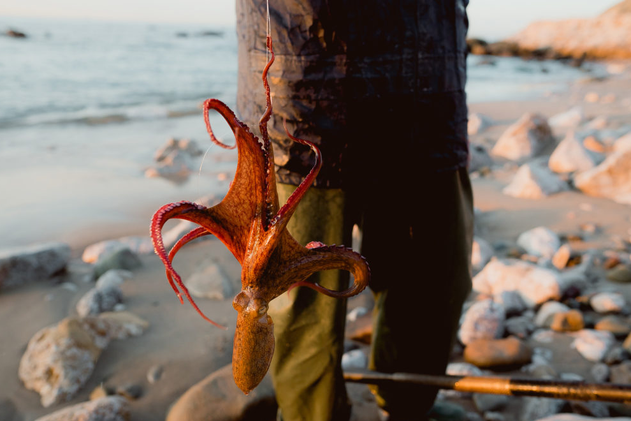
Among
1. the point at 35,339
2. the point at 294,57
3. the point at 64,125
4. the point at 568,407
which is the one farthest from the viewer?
the point at 64,125

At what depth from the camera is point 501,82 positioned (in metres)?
17.5

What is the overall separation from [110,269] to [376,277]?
2.66 metres

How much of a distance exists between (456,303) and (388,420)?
2.67 ft

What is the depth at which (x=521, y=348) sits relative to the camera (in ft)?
8.93

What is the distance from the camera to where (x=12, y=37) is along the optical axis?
26.1m

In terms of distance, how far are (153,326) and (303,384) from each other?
1758mm

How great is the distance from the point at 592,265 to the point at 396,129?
299 cm

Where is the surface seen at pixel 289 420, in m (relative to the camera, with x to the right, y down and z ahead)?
(-0.10, 0.85, 1.87)

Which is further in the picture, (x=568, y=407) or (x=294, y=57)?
(x=568, y=407)

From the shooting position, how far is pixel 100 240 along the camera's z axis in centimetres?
456

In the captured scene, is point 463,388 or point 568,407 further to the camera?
point 568,407

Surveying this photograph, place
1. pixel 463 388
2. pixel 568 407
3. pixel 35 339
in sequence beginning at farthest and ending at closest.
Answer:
pixel 35 339 > pixel 568 407 > pixel 463 388

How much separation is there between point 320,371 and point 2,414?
183 cm

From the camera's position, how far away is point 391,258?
1.80 meters

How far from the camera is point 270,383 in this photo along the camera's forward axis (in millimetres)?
2467

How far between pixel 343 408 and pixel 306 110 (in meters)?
1.23

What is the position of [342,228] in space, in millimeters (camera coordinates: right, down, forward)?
(92, 60, 1586)

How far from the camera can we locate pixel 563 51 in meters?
32.9

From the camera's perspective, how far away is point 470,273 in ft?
6.30

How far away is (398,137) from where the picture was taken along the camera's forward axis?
1.48m

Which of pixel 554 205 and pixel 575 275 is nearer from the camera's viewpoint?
pixel 575 275

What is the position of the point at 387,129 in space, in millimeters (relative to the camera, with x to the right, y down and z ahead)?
(224, -252, 1464)
